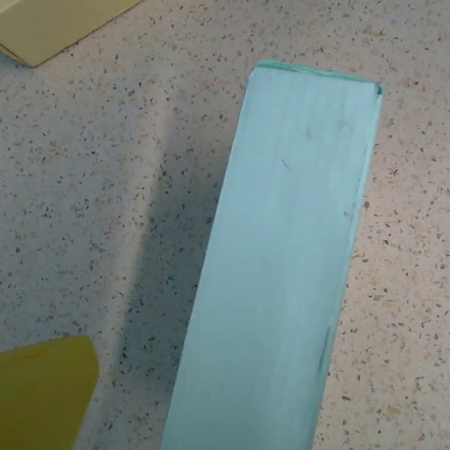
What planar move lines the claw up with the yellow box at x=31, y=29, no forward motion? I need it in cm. left 15.0 / up 7.7
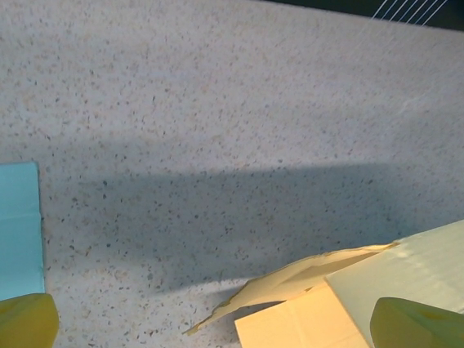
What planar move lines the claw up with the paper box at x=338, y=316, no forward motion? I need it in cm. right 9.6 / down 11.9
